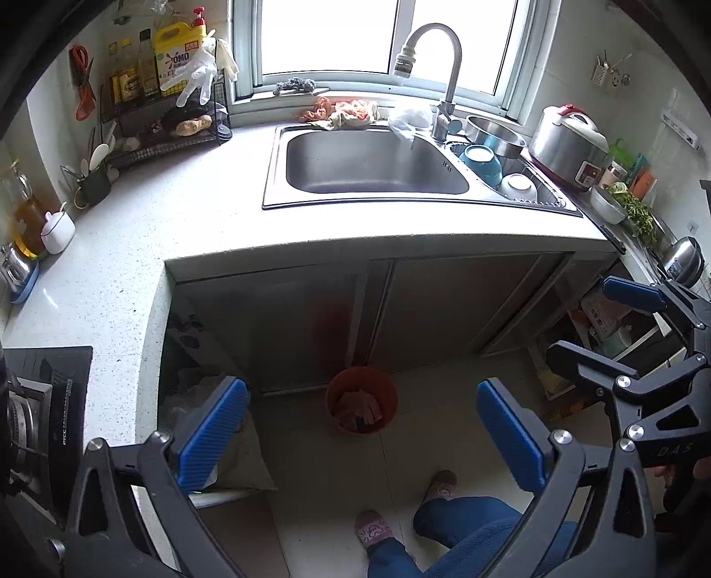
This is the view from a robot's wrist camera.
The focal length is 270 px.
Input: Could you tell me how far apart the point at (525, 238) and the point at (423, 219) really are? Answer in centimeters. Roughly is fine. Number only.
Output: 21
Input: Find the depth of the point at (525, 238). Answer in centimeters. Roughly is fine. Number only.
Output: 42
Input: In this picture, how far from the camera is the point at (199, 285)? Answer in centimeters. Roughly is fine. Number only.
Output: 34
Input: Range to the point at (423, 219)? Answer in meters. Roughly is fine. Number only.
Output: 0.39
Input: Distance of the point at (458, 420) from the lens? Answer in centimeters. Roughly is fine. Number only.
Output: 93
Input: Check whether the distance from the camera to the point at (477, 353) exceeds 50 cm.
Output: Yes.
